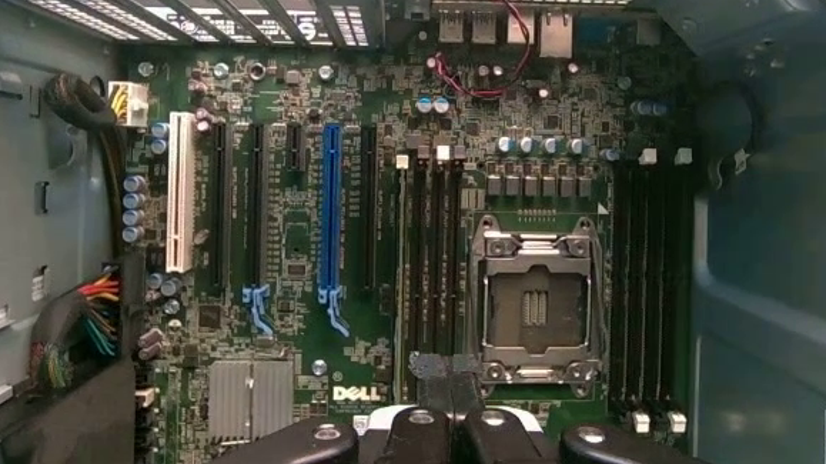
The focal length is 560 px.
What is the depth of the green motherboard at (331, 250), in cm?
31.4
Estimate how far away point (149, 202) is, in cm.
31.2
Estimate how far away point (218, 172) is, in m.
0.304
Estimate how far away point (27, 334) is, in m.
0.242
